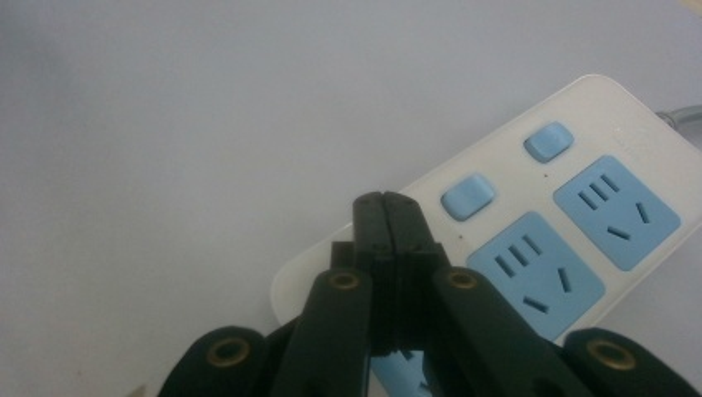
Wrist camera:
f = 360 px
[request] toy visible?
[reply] No.
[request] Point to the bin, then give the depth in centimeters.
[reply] No bin in view, so I can't say.
[request] What's the distance to the white power strip located at (580, 191) from the camera position (centimeters)? Tell me briefly.
[reply] Its depth is about 12.9 cm.
